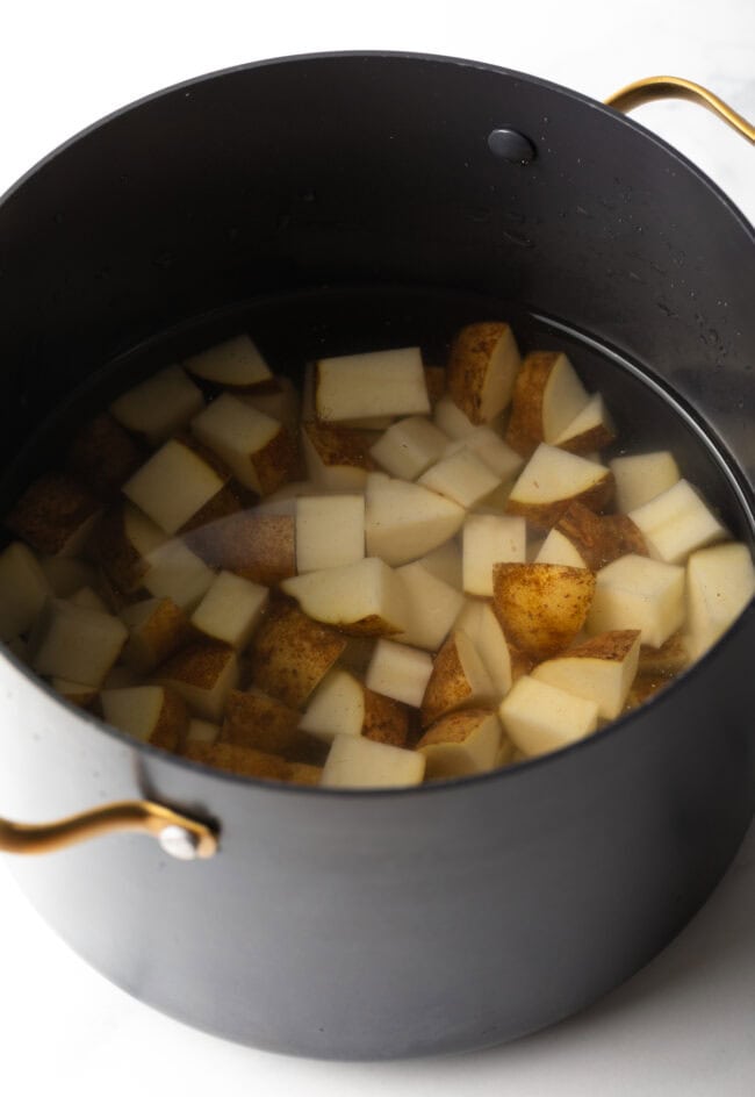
The image puts the diced potato at pixel (353, 597) at a depth of 32 inches.
The spot at pixel (124, 434) lies at roughly 34 inches from the camera.
The range from the camera to the spot at pixel (619, 636) is 30 inches.
A straight line from the spot at pixel (619, 636) to the diced potato at pixel (353, 597) would be 4 inches long.
The vector from the spot at pixel (124, 434) to the spot at pixel (169, 551) has a length of 2 inches.
Measured from the camera, the spot at pixel (556, 200) is 33 inches away.
